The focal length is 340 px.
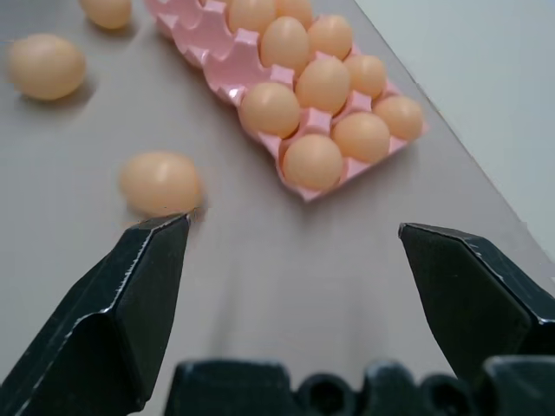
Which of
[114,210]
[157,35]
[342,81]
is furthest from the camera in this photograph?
[157,35]

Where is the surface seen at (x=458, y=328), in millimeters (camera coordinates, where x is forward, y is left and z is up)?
(75, -41, -27)

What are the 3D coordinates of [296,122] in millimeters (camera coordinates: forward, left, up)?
(233, -15, 57)

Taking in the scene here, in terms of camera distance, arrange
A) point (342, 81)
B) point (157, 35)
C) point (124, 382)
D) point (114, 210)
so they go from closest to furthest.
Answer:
point (124, 382), point (114, 210), point (342, 81), point (157, 35)

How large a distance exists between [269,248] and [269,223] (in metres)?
0.018

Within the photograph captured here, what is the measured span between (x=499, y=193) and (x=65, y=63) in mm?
345

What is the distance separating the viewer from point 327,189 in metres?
0.219

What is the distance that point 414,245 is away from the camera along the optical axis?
9.6 cm

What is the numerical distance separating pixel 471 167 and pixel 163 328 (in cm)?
30.4

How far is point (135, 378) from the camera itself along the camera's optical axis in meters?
0.063

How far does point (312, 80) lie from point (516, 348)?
0.224 m

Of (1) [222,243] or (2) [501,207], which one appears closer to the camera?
(1) [222,243]

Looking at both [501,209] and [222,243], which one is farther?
[501,209]

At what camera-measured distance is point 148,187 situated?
0.622 ft

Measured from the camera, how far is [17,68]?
0.211m

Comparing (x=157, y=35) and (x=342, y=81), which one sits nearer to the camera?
(x=342, y=81)

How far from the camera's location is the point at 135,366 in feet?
0.205

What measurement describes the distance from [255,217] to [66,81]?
153 mm

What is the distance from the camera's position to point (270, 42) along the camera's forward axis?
262 millimetres

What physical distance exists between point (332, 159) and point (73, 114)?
0.179m

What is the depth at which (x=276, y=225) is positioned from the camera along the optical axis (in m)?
0.225

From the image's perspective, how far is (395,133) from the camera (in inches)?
10.02

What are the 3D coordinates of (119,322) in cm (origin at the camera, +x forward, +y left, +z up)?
(5.7, 2.6, -2.0)
